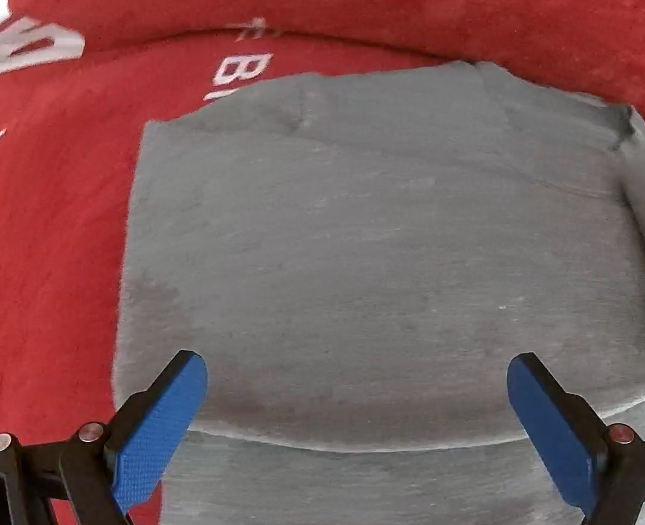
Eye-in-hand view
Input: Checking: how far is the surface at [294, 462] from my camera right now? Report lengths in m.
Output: about 0.14 metres
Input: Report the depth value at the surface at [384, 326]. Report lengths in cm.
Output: about 15 centimetres
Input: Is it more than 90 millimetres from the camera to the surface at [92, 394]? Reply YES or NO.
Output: YES
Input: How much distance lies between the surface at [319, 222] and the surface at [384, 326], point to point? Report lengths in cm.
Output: about 6 centimetres
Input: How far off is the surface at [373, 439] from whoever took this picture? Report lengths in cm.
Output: about 14 centimetres
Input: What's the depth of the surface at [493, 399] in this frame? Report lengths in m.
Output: about 0.14 metres
